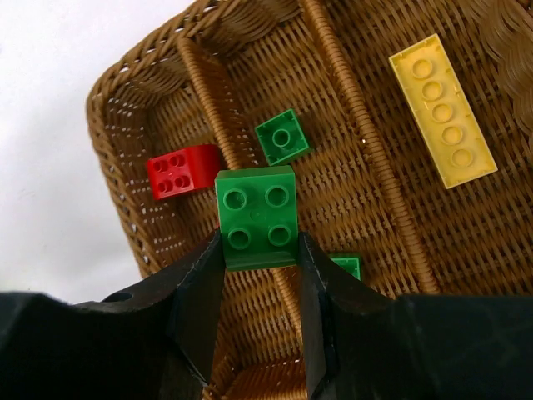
I need to line up with the wicker tray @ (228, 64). How far sideways?
The off-center distance of the wicker tray from the gripper centerline is 3.2 centimetres to the left.
Lateral offset, tool tip to the small green brick @ (351, 262)?
The TCP must translate sideways to align with the small green brick @ (351, 262), by 6.0 centimetres to the right.
Give the along-axis distance from the fingertip plane to the small green brick @ (351, 262).
The small green brick @ (351, 262) lies ahead of the gripper tips, along the gripper axis, by 3.2 centimetres.
how far ahead of the gripper tips is the wicker tray along its axis
To be level with the wicker tray, the gripper must still advance 17.3 centimetres.
